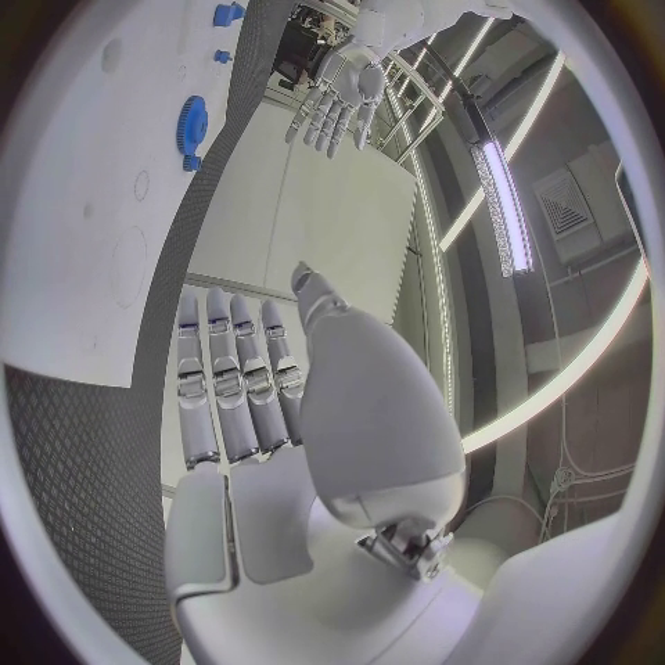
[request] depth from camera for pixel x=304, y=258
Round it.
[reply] approximately 106 cm
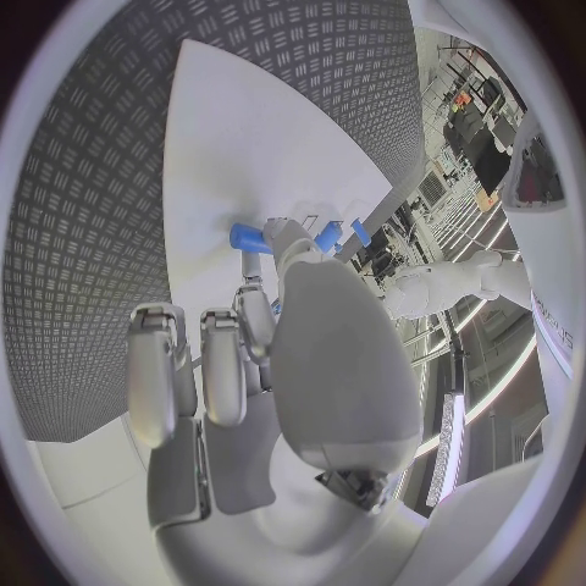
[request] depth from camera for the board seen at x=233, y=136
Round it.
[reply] approximately 6 cm
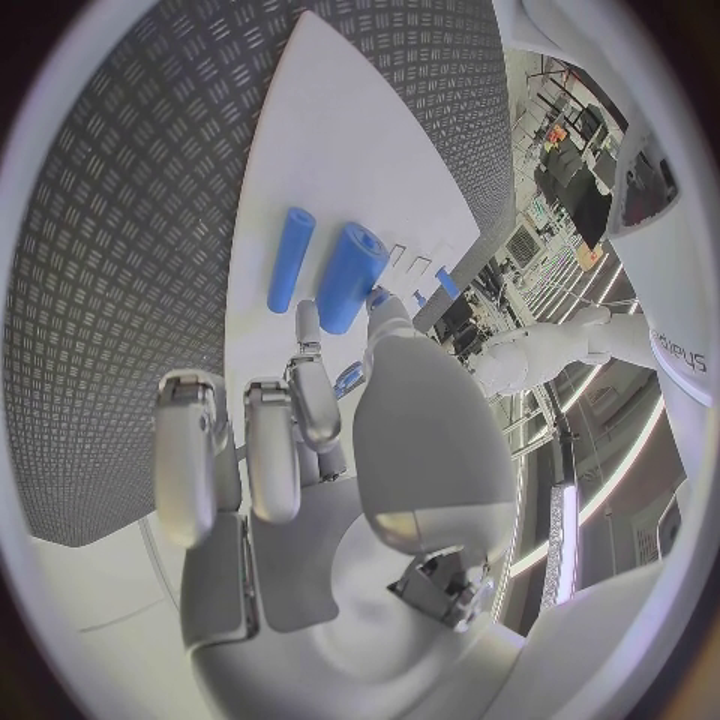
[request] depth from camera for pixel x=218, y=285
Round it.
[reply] approximately 9 cm
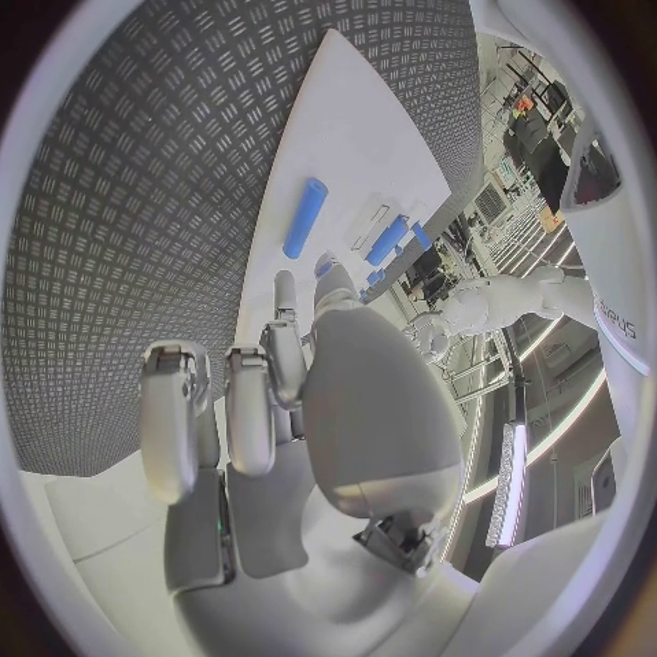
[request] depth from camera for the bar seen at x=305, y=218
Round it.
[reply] approximately 11 cm
